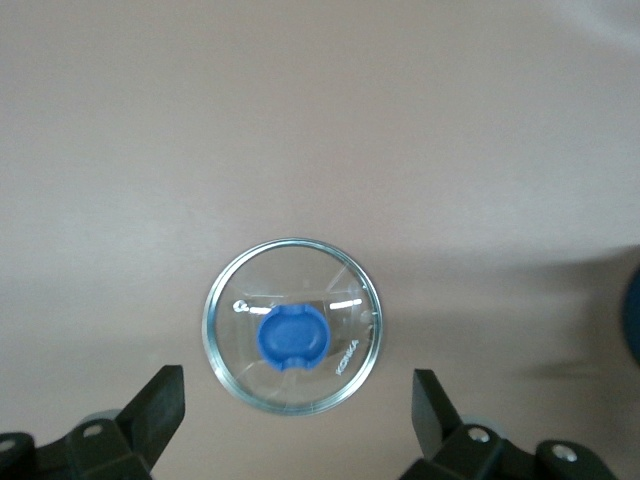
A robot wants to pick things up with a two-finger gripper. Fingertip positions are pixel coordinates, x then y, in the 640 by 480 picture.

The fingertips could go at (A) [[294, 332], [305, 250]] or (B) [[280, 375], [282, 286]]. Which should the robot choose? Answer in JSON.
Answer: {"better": "B", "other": "finger_hits_object"}

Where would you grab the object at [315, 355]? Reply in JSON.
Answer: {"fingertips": [[249, 326], [339, 335]]}

